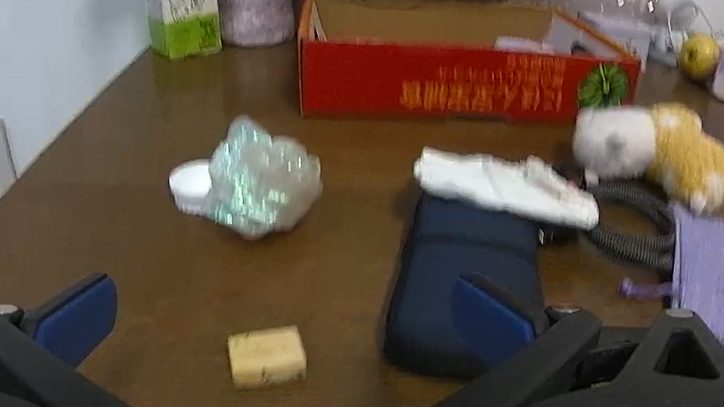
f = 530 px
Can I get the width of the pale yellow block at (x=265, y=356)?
3.1 cm
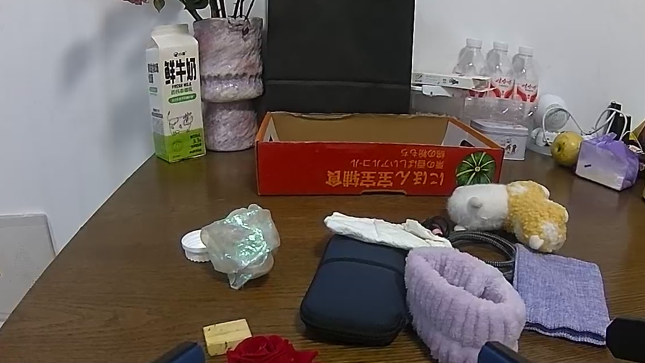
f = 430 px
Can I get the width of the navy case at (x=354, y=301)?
7.0 cm
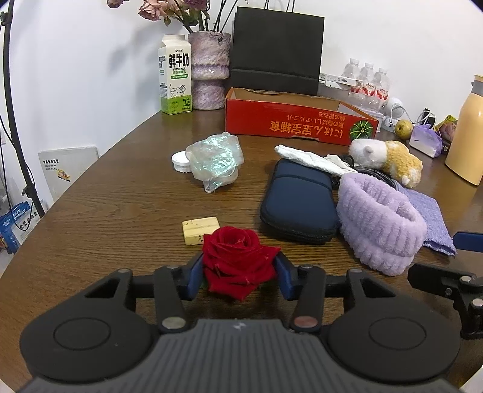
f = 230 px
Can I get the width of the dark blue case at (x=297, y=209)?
7.0 cm
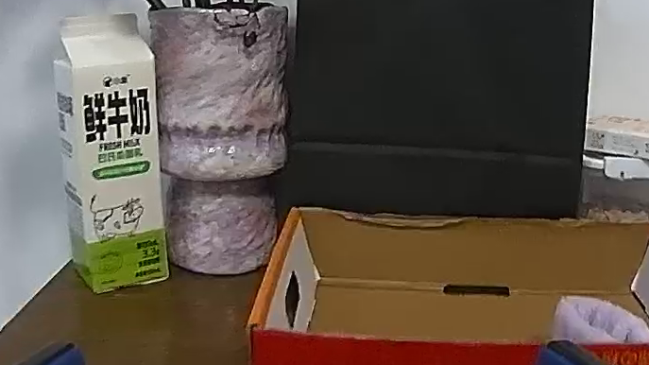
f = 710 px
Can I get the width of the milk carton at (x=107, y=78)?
8.0 cm
